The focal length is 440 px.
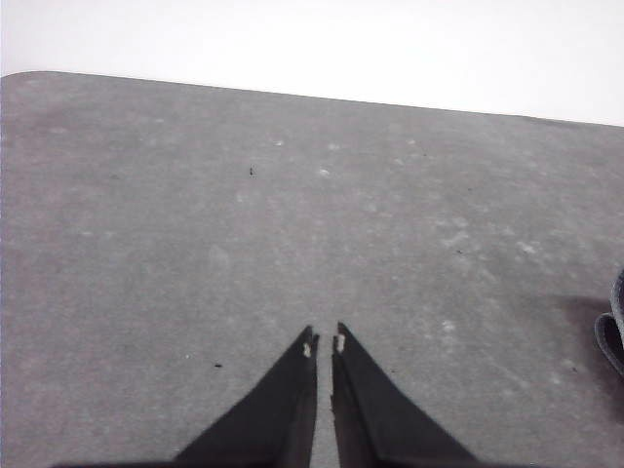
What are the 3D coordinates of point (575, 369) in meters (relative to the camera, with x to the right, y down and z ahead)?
(0.160, 0.087, 0.285)

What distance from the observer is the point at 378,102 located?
72.6cm

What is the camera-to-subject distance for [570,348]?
30.0 centimetres

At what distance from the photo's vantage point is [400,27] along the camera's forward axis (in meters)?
0.662

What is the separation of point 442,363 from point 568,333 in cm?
10.6

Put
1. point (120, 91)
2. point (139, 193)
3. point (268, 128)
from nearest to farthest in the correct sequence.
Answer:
point (139, 193) → point (268, 128) → point (120, 91)

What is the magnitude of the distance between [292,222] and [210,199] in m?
0.080

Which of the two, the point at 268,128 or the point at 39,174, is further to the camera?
the point at 268,128

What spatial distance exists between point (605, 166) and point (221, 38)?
1.863ft

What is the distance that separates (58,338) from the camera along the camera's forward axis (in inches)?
9.94

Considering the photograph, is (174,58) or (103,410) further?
(174,58)

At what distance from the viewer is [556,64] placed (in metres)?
0.711

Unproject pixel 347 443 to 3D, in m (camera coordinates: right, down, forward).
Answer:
(0.005, 0.043, 0.090)

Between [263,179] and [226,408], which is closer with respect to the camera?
[226,408]

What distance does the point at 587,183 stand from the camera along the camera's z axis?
1.788 feet

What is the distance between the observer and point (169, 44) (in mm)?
648

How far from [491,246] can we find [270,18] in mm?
463

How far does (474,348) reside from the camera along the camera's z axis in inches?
11.38

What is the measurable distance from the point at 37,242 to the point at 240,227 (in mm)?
145

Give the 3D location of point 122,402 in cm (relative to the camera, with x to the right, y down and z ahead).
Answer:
(-10.2, 8.6, 22.5)

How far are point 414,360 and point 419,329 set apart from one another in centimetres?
2.8

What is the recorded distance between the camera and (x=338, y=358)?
10.5cm

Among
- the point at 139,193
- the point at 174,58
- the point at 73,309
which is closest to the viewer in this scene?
the point at 73,309
